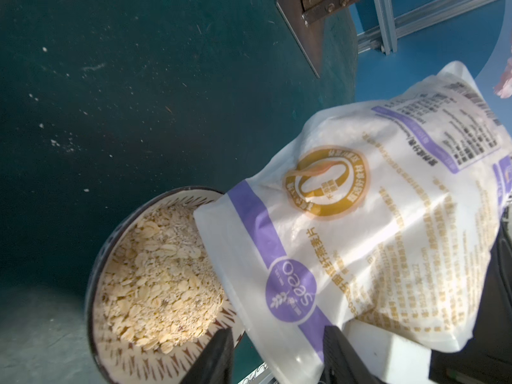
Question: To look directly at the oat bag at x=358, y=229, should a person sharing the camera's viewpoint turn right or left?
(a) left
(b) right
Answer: b

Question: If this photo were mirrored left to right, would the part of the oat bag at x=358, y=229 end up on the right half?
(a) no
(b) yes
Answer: a

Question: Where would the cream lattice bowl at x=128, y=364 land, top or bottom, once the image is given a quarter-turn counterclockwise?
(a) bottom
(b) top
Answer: a

